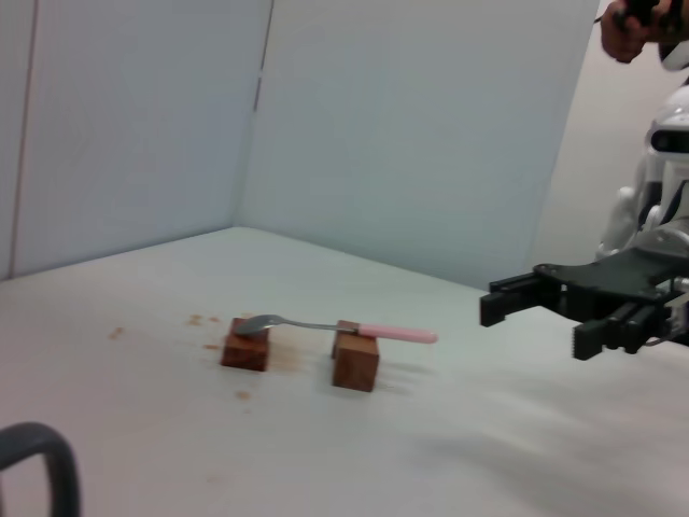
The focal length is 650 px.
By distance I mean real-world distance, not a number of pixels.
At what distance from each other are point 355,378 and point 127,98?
0.362 meters

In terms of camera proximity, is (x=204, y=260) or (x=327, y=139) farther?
(x=327, y=139)

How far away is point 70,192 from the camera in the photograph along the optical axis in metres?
0.584

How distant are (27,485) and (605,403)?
433 millimetres

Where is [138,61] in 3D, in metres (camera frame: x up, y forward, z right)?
(0.190, 0.631, -0.190)

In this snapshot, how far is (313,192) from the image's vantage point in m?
0.910

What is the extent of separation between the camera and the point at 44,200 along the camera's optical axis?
0.557 metres

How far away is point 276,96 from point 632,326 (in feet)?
2.175

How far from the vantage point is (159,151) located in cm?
70.3

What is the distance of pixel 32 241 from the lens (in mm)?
557

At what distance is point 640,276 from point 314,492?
22.3 centimetres

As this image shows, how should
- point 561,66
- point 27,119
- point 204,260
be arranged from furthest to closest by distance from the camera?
point 561,66 → point 204,260 → point 27,119

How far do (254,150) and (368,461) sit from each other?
61.9 centimetres

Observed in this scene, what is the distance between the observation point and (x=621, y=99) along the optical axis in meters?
1.846

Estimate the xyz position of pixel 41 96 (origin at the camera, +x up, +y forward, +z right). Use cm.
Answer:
(13.1, 52.4, -23.4)

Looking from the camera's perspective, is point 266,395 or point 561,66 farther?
point 561,66

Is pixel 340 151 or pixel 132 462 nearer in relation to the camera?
pixel 132 462

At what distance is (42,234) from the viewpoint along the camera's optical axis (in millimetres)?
565

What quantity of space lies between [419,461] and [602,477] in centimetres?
12.2

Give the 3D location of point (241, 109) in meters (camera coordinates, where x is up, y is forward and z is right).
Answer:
(0.200, 0.864, -0.126)

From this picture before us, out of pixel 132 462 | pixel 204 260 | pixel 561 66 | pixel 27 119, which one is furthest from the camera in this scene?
pixel 561 66

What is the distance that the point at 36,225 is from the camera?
1.820ft

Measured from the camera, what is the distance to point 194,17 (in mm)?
702
